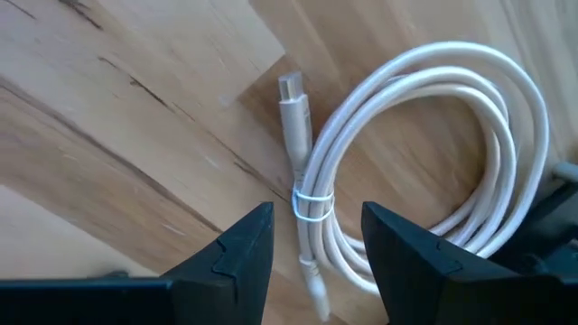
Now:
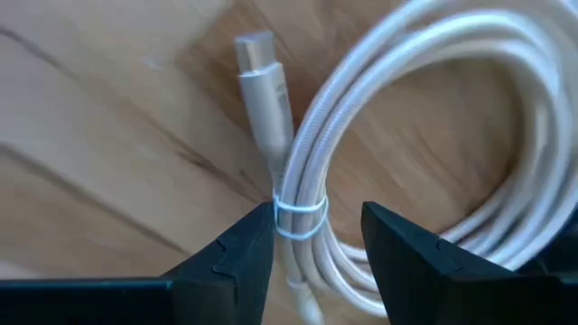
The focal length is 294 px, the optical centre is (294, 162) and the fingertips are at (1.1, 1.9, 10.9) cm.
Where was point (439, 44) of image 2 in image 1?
[419, 88]
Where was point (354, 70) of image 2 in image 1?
[359, 100]
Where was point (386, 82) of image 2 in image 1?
[382, 109]
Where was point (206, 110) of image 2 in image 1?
[257, 133]
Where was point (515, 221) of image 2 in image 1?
[483, 220]
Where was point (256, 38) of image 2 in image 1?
[292, 77]
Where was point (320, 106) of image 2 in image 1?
[333, 124]
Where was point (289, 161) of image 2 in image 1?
[309, 163]
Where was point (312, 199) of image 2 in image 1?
[324, 192]
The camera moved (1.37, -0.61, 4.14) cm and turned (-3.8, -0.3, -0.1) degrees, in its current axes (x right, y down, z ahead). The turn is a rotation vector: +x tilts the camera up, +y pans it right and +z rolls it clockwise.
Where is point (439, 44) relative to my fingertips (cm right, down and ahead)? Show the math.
Match in image 1: (419, 88)
Lens distortion: small
Corrected for the turn = (419, 88) rotated by (3.8, 0.3, 0.1) degrees = (423, 67)
Disparity in y = 67 − 44 = 23 px
Pixels from centre = 67 − 162 = -95 px
Depth = (focal length × move down − pixels from centre × move ahead) / disparity = (294 × (-0.61) − (-95) × 4.14) / 23 = (-179.34 − (-393.3)) / 23 = 213.96 / 23 = 9.3 cm
Right of the camera = (x − centre x) × depth / focal length = (439 − 294) × 9.3 / 294 = 4.6 cm
Down from the camera = (y − centre y) × depth / focal length = (44 − 162) × 9.3 / 294 = -3.7 cm
Offset = (right, down, depth) − fingertips = (4.6, -3.7, 9.3) − (1.1, 1.9, 10.9) = (3.5, -5.6, -1.6) cm
Between the fingers? no
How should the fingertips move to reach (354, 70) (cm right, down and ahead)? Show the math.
Match in image 1: (359, 100)
Lens distortion: small
Corrected for the turn = (359, 100) rotated by (3.8, 0.3, 0.1) degrees = (362, 79)
Disparity in y = 79 − 70 = 9 px, too small to triangulate
Estimated depth ≈ 9.0 cm
Right of the camera = (x − centre x) × depth / focal length = (354 − 294) × 9.0 / 294 = 1.8 cm
Down from the camera = (y − centre y) × depth / focal length = (70 − 162) × 9.0 / 294 = -2.8 cm
Offset = (right, down, depth) − fingertips = (1.8, -2.8, 9.0) − (1.1, 1.9, 10.9) = (0.7, -4.7, -1.9) cm
Between the fingers? no
